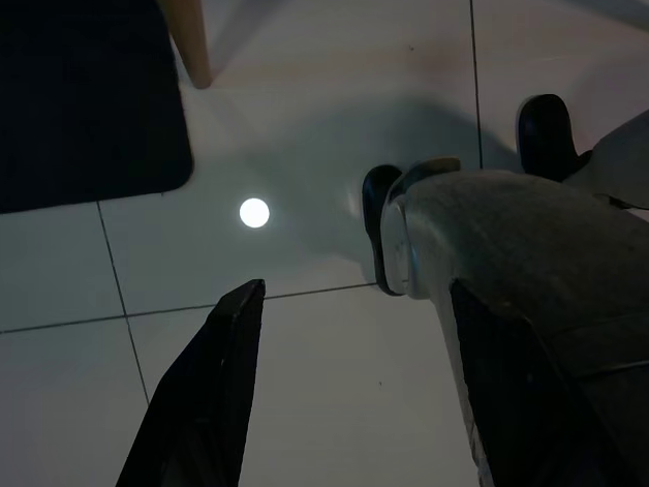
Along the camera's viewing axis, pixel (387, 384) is 64.5 centimetres out.
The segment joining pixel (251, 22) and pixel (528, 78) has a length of 39.4 centimetres.
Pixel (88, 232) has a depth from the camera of 58.9 centimetres.
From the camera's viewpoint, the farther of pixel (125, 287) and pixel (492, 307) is pixel (125, 287).
